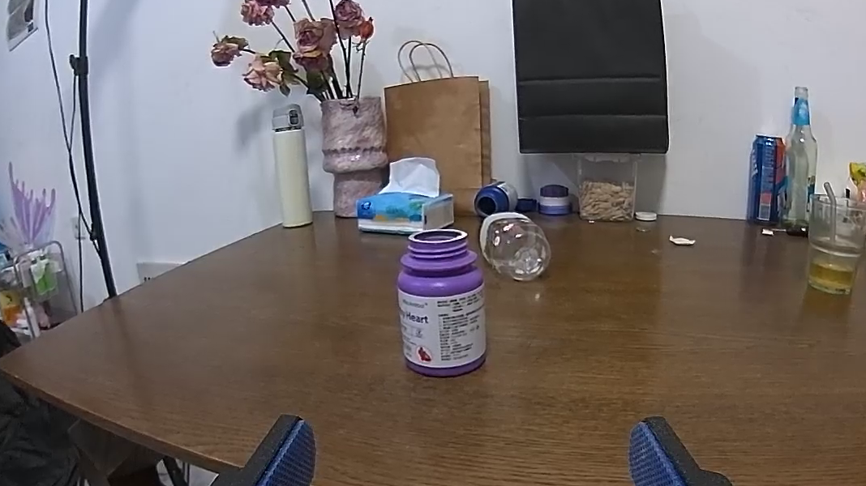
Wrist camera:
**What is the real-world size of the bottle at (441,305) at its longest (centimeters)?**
11.1 centimeters

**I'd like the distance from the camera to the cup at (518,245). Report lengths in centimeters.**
56.6 centimeters

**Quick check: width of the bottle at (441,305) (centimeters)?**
6.3 centimeters

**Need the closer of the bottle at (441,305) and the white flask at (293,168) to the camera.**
the bottle

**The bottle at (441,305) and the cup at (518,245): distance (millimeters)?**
234 millimeters

